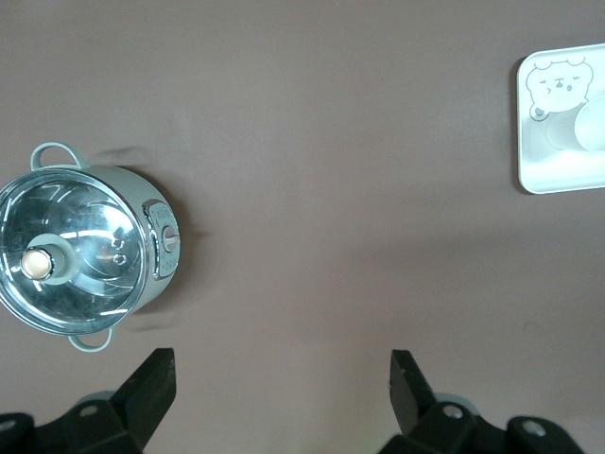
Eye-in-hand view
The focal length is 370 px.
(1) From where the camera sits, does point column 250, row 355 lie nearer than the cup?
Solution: No
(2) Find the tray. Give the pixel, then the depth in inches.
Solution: column 548, row 170, 23.5 inches
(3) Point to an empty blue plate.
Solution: Not in frame
